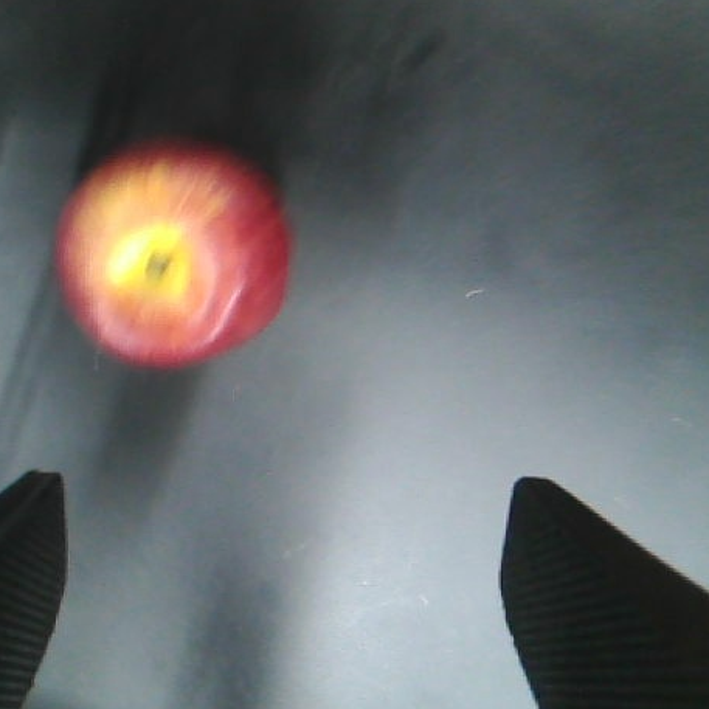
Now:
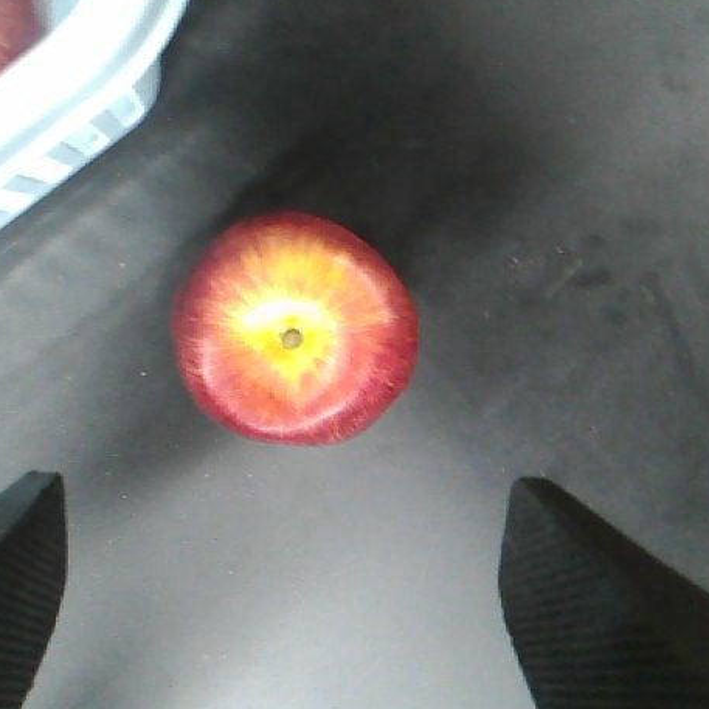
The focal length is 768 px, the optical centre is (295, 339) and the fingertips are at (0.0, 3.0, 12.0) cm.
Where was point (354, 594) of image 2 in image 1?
[379, 437]
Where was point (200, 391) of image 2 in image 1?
[116, 352]
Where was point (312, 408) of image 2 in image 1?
[214, 311]
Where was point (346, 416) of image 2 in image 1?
[245, 300]
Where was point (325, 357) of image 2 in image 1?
[197, 260]
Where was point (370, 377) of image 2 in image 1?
[243, 254]
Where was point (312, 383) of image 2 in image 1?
[202, 289]
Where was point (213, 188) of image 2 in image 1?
[54, 172]
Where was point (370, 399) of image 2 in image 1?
[256, 272]
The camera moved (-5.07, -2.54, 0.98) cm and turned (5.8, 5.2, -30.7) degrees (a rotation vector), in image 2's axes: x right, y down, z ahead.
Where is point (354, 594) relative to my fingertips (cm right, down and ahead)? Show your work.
Same point in image 1: (379, 437)
Lens distortion: small
Without the rotation = (379, 437) rotated by (-5.8, -5.2, 30.7) degrees = (230, 525)
Disparity in x = 230 - 354 = -124 px
Pixels from centre = 230 - 295 = -65 px
Depth = (focal length * move right - pixels from centre * move ahead) / disparity = (768 * (-5.07) - (-65) * 0.98) / (-124) = (-3893.76 - (-63.7)) / (-124) = -3830.06 / (-124) = 30.9 cm
Right of the camera = (x - centre x) * depth / focal length = (354 - 295) * 30.9 / 768 = 2.4 cm
Down from the camera = (y - centre y) * depth / focal length = (594 - 339) * 30.9 / 768 = 10.3 cm
From the fingertips = (right, down, depth) - fingertips = (2.4, 10.3, 30.9) - (0.0, 3.0, 12.0) = (2.4, 7.3, 18.9) cm
Would closing now pinch that exact spot? no
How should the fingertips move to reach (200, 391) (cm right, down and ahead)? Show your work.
Same point in image 1: (116, 352)
Lens distortion: small
Without the rotation = (116, 352) rotated by (-5.8, -5.2, 30.7) degrees = (42, 313)
Disparity in x = 42 - 200 = -158 px
Pixels from centre = 42 - 295 = -253 px
Depth = (focal length * move right - pixels from centre * move ahead) / disparity = (768 * (-5.07) - (-253) * 0.98) / (-158) = (-3893.76 - (-247.94)) / (-158) = -3645.82 / (-158) = 23.1 cm
Right of the camera = (x - centre x) * depth / focal length = (200 - 295) * 23.1 / 768 = -2.9 cm
Down from the camera = (y - centre y) * depth / focal length = (391 - 339) * 23.1 / 768 = 1.6 cm
From the fingertips = (right, down, depth) - fingertips = (-2.9, 1.6, 23.1) - (0.0, 3.0, 12.0) = (-2.9, -1.4, 11.1) cm
Would closing now pinch that exact spot? no
